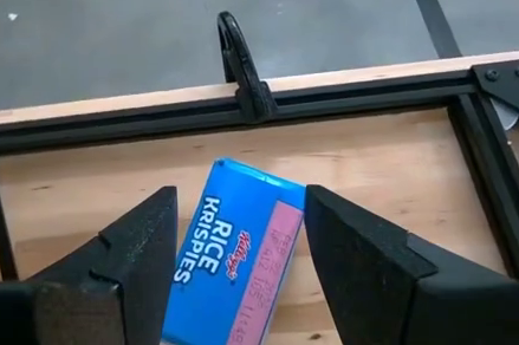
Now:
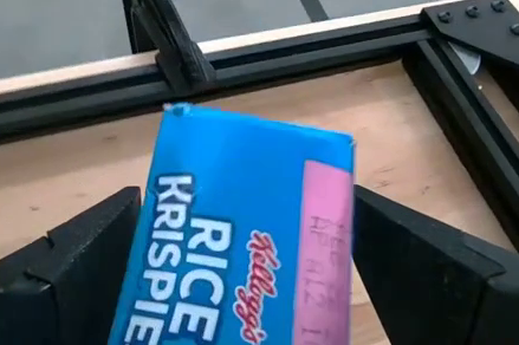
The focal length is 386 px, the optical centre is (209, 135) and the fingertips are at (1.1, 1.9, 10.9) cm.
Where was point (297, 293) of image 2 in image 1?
[255, 261]
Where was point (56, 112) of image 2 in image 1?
[159, 126]
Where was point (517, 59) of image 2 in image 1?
out of view
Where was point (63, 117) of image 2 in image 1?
[164, 130]
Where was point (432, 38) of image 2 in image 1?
[474, 93]
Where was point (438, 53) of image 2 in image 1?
[476, 107]
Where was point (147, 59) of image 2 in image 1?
[228, 91]
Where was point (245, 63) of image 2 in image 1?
[305, 101]
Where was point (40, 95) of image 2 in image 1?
[147, 113]
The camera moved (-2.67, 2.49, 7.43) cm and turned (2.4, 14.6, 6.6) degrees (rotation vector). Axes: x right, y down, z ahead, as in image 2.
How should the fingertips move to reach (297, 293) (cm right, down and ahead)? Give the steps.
In image 1: (255, 261)
Lens distortion: small
Without the rotation = (255, 261) rotated by (-2.4, -14.6, -6.6) degrees = (172, 278)
Shift in x = 172 − 297 = -125 px
Pixels from centre = 172 − 209 = -37 px
Depth = (focal length × move right − pixels from centre × move ahead) / shift = (386 × (-2.67) − (-37) × 7.43) / (-125) = (-1030.62 − (-274.91)) / (-125) = -755.71 / (-125) = 6.0 cm
Right of the camera = (x − centre x) × depth / focal length = (297 − 209) × 6.0 / 386 = 1.4 cm
Down from the camera = (y − centre y) × depth / focal length = (293 − 135) × 6.0 / 386 = 2.5 cm
From the fingertips = (right, down, depth) − fingertips = (1.4, 2.5, 6.0) − (1.1, 1.9, 10.9) = (0.3, 0.6, -4.9) cm
Between the fingers? maybe
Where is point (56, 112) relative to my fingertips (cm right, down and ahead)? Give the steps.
In image 1: (159, 126)
Lens distortion: small
Without the rotation = (159, 126) rotated by (-2.4, -14.6, -6.6) degrees = (54, 154)
Shift in y = 154 − 112 = 42 px
Pixels from centre = 154 − 135 = 19 px
Depth = (focal length × move down − pixels from centre × move ahead) / shift = (386 × 2.49 − 19 × 7.43) / 42 = (961.14 − 141.17) / 42 = 819.97 / 42 = 19.5 cm
Right of the camera = (x − centre x) × depth / focal length = (56 − 209) × 19.5 / 386 = -7.7 cm
Down from the camera = (y − centre y) × depth / focal length = (112 − 135) × 19.5 / 386 = -1.2 cm
From the fingertips = (right, down, depth) − fingertips = (-7.7, -1.2, 19.5) − (1.1, 1.9, 10.9) = (-8.8, -3.1, 8.6) cm
Between the fingers? no
